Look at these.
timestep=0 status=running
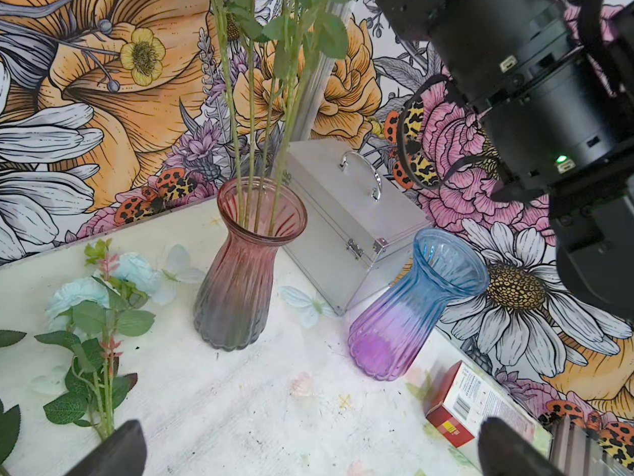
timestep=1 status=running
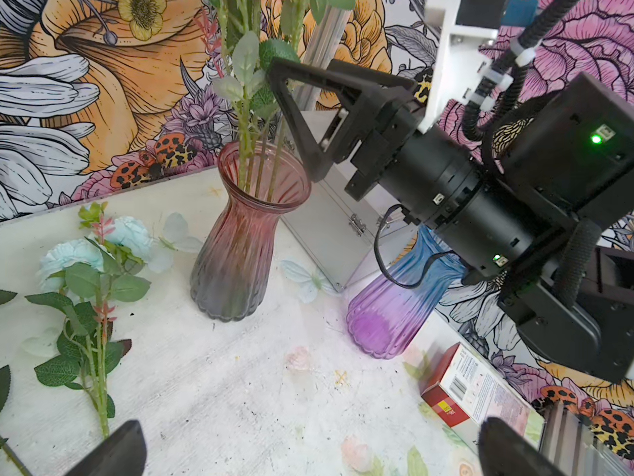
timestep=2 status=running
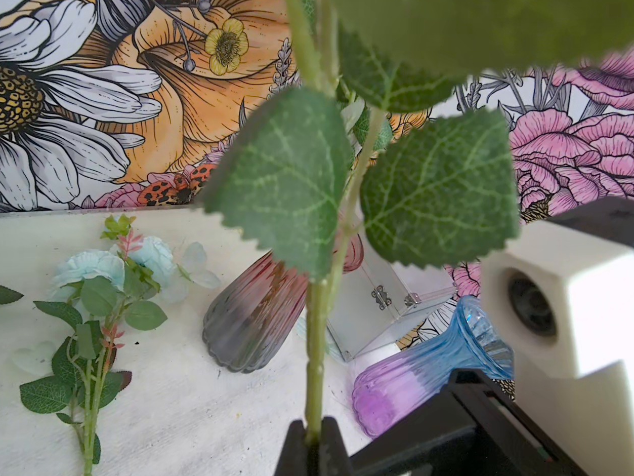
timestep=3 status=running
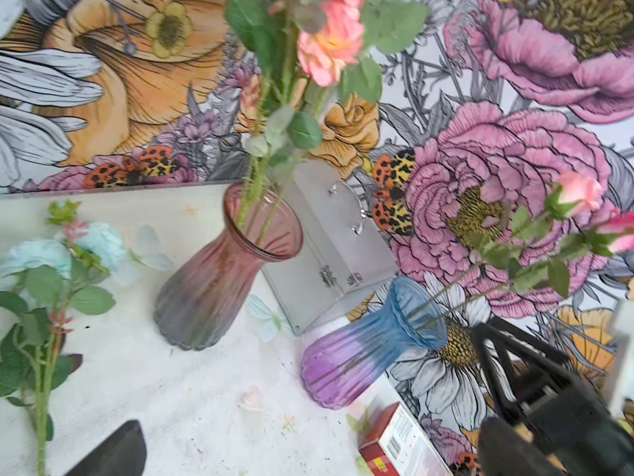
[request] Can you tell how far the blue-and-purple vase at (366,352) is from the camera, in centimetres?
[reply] 47.7 cm
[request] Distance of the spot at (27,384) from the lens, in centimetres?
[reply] 33.2 cm
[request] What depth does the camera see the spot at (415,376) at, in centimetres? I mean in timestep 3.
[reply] 72.2 cm
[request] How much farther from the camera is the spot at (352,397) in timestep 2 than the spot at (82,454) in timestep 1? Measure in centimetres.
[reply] 17.8 cm
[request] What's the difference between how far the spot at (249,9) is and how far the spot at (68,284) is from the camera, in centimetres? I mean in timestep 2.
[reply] 8.0 cm
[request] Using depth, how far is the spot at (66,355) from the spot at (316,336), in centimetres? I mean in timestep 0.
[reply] 33.0 cm
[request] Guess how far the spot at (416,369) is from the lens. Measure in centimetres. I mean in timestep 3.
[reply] 71.8 cm
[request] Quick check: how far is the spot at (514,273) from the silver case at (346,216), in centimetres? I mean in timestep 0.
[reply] 32.4 cm
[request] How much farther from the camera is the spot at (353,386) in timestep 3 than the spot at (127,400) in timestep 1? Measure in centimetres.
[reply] 14.1 cm
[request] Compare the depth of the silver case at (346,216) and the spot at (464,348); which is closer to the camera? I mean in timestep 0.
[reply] the silver case at (346,216)
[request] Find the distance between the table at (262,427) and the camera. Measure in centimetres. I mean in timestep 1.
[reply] 40.0 cm
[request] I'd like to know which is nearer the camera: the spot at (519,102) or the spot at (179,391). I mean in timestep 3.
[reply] the spot at (179,391)
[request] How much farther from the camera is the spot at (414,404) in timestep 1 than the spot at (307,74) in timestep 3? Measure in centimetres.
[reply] 23.2 cm
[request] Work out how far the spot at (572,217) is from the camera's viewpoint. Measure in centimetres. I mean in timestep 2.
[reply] 9.9 cm
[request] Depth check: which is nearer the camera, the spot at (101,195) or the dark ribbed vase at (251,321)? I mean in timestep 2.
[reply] the dark ribbed vase at (251,321)
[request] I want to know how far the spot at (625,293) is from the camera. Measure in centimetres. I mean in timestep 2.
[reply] 8.0 cm
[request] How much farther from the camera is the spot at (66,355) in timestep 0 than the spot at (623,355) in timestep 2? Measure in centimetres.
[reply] 31.8 cm
